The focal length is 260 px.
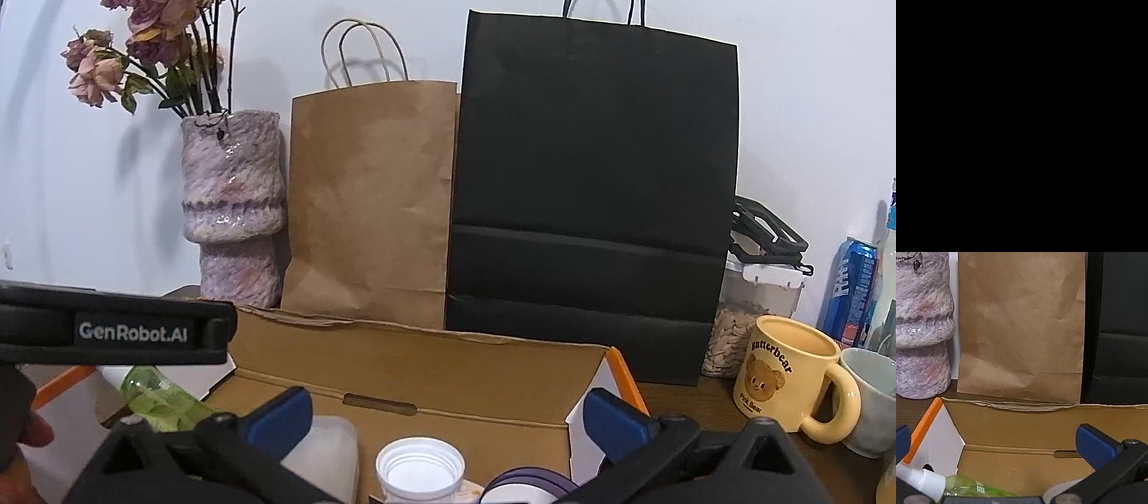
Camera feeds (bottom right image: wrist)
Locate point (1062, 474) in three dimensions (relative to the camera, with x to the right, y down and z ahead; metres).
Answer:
(0.047, 0.108, 0.275)

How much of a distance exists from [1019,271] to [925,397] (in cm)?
25.4

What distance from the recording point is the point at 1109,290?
32.8 centimetres

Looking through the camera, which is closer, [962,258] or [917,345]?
[917,345]

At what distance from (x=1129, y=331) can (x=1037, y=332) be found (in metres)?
0.140

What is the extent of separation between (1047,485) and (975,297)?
30.2cm

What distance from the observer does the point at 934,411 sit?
251 millimetres

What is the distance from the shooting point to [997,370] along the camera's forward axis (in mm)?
426

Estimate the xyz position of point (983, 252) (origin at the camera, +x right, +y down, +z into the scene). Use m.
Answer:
(-0.057, -0.199, 0.375)

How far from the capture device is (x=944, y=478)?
170mm

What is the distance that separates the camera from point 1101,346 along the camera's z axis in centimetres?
35.7

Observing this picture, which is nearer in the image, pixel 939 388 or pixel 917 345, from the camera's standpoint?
pixel 917 345

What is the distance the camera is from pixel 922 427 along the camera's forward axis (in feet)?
0.719

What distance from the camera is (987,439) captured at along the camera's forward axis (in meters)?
0.299

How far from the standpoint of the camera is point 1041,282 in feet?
1.224

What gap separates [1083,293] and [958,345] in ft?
0.778

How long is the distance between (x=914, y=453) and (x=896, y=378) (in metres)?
0.243

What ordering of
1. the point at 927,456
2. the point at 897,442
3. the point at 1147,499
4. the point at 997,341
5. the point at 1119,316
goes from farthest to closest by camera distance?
the point at 997,341 > the point at 1119,316 > the point at 927,456 > the point at 897,442 > the point at 1147,499

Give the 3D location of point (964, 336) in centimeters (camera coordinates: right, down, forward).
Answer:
(-9.7, -7.1, 42.9)

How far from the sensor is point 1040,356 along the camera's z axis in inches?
15.90

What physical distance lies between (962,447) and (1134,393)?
10.52 inches

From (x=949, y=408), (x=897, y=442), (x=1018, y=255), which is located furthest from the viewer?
(x=1018, y=255)

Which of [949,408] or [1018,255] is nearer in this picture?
[949,408]
